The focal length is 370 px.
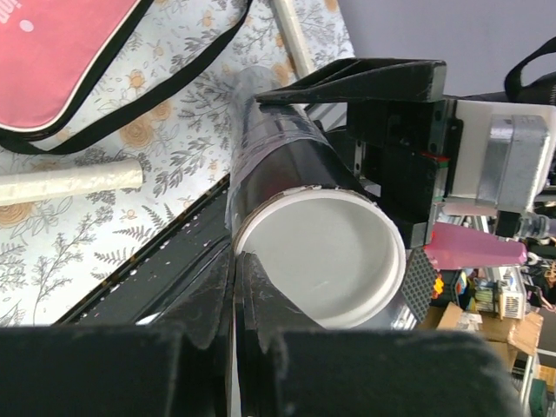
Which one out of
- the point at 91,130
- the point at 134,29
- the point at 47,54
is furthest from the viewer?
the point at 134,29

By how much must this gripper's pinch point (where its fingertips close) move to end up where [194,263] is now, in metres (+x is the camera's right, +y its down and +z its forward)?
(-0.088, 0.047, 0.301)

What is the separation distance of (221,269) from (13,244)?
0.288m

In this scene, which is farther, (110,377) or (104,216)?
(104,216)

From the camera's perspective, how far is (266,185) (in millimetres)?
145

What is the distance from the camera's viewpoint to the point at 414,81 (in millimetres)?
219

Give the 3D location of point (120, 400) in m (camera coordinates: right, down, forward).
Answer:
(-0.012, 0.015, 0.028)

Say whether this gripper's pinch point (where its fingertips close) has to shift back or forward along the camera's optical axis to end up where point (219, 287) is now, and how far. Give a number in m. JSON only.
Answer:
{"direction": "back", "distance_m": 0.050}

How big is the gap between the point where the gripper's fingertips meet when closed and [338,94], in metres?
0.147

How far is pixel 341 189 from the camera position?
136mm

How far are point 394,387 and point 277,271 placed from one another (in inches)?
4.75

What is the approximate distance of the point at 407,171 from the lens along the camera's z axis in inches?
10.17

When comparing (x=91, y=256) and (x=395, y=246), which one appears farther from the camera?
(x=91, y=256)

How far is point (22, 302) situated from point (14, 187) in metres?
0.106

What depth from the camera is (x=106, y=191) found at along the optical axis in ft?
1.212

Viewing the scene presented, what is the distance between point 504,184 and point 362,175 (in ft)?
0.449

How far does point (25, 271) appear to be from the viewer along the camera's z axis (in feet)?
1.027

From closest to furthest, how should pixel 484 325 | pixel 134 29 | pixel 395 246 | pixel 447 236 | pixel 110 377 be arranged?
pixel 110 377
pixel 395 246
pixel 134 29
pixel 447 236
pixel 484 325

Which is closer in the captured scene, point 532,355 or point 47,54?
point 47,54

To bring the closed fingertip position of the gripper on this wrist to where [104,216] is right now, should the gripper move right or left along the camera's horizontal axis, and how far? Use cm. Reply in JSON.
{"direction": "left", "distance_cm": 16.2}

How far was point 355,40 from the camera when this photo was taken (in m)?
0.742

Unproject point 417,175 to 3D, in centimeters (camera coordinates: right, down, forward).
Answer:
(9.0, -2.2, 25.0)

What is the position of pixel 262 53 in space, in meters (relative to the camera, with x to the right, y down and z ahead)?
(-0.023, -0.225, 0.542)

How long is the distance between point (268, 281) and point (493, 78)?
2.327ft

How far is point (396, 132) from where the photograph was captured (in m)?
0.269

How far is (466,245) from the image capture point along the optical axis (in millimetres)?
919

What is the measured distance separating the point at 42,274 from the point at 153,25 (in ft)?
0.956
